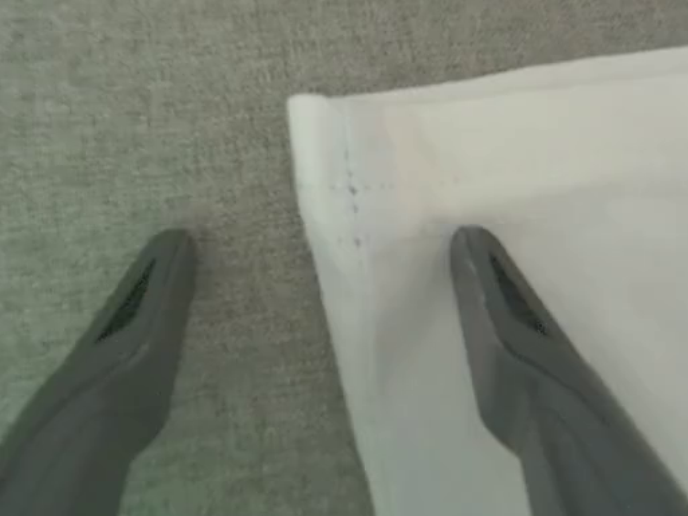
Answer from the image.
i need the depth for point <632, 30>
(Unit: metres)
0.125 metres

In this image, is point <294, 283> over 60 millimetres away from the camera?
Yes

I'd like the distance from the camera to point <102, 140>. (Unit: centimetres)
11.6 centimetres

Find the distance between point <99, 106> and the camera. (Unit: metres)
0.117 metres

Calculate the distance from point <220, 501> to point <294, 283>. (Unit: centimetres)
3.7 centimetres

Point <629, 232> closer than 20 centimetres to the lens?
Yes

